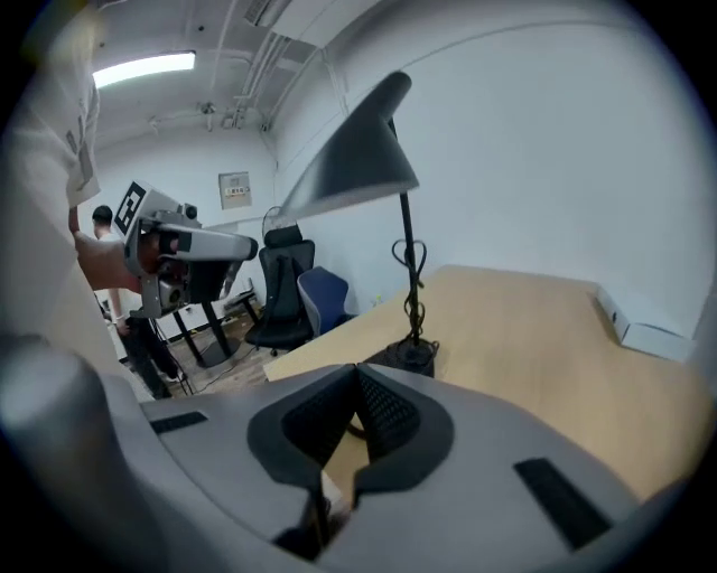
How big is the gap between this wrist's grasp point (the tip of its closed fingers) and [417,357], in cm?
21.2

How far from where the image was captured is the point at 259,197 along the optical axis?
2.253m

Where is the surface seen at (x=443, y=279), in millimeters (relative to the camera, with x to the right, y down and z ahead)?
(382, -10, 726)

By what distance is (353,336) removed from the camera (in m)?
0.413

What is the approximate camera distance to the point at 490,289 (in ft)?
1.786

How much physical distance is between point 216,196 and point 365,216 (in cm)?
225.9

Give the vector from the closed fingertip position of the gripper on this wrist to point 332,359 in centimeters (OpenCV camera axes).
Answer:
(-5.1, 11.4, 23.0)

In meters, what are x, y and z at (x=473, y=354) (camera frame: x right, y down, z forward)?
(0.229, 0.147, 0.287)

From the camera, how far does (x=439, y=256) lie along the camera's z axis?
979 millimetres

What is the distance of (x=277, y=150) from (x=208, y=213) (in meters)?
1.440

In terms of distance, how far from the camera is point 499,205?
0.647 meters

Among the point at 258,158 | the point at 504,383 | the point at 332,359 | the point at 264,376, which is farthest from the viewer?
the point at 258,158

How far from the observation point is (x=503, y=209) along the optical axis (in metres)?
0.638

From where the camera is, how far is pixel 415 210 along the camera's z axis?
1.003 m

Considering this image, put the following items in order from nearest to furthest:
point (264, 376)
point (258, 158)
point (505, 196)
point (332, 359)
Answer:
point (332, 359) → point (505, 196) → point (264, 376) → point (258, 158)

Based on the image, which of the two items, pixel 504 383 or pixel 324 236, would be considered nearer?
pixel 504 383

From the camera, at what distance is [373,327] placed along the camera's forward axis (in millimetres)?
440

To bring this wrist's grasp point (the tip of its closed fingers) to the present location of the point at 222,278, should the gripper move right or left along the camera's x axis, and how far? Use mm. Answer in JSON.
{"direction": "left", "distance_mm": 142}

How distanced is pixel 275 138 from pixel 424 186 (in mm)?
2794

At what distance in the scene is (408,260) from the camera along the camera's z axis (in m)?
0.249

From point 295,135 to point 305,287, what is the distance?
2.180 metres

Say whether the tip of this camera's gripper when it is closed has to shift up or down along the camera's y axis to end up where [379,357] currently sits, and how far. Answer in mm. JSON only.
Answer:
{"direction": "down", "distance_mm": 90}

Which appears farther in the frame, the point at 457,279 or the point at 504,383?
the point at 457,279

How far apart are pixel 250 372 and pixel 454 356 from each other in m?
1.535

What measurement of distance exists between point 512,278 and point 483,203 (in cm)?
39.9

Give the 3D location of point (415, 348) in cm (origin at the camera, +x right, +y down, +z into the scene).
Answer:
(10.3, 12.6, 29.4)
